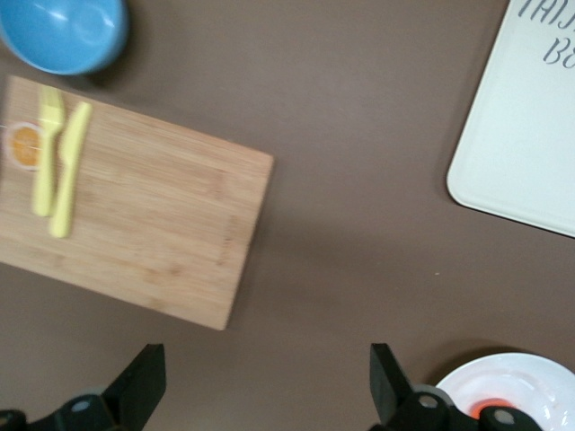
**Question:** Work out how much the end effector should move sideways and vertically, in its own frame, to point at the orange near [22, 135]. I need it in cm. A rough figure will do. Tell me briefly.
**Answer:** It's 32 cm left and 14 cm up.

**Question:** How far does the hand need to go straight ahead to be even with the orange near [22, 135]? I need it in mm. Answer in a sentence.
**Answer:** Counting only the direction the gripper points, the orange near [22, 135] is ahead of the jaw tips by 269 mm.

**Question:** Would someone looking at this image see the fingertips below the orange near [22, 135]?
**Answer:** Yes.

